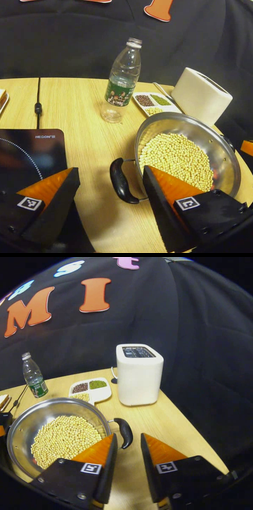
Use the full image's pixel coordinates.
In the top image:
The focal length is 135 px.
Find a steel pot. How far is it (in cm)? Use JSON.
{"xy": [220, 150], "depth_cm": 25.4}
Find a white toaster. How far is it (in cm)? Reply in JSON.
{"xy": [201, 95], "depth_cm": 36.8}
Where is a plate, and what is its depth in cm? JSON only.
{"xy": [3, 105], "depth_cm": 28.6}
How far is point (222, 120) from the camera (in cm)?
73.1
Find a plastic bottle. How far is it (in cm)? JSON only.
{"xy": [122, 84], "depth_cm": 28.5}
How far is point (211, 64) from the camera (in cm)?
72.1
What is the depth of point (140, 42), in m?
0.247
